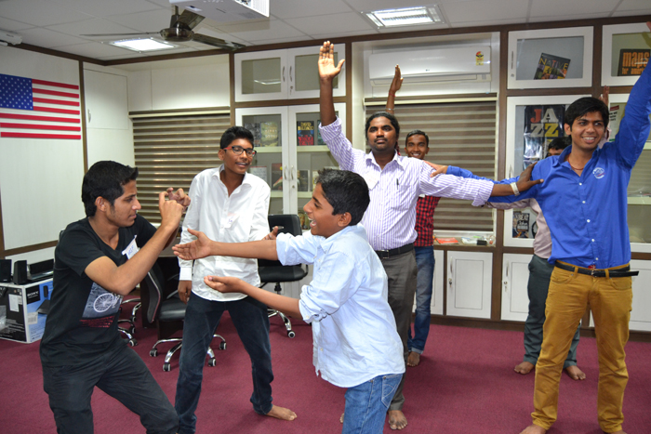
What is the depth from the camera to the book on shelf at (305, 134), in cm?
470.7
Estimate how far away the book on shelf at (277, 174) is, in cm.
488.3
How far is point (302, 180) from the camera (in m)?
4.801
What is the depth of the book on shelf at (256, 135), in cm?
485.2
